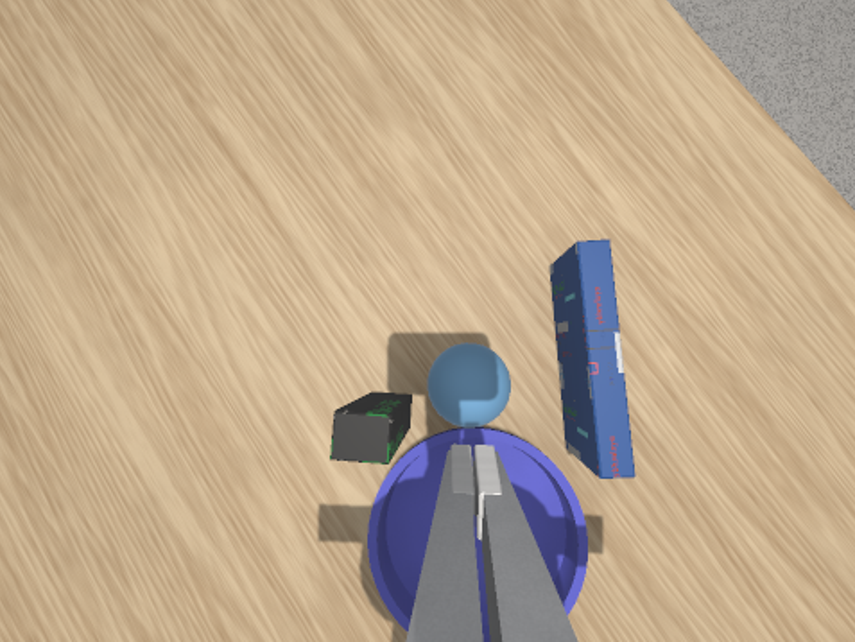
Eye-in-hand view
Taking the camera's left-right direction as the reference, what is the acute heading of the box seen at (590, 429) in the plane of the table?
About 87 deg

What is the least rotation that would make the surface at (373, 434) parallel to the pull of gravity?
About 90 deg

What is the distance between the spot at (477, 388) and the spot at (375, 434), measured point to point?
About 5.8 cm

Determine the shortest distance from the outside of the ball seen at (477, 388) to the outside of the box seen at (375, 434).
About 1.1 cm

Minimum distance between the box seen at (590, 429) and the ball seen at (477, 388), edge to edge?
About 3.0 cm

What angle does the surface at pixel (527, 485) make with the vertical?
About 90 deg

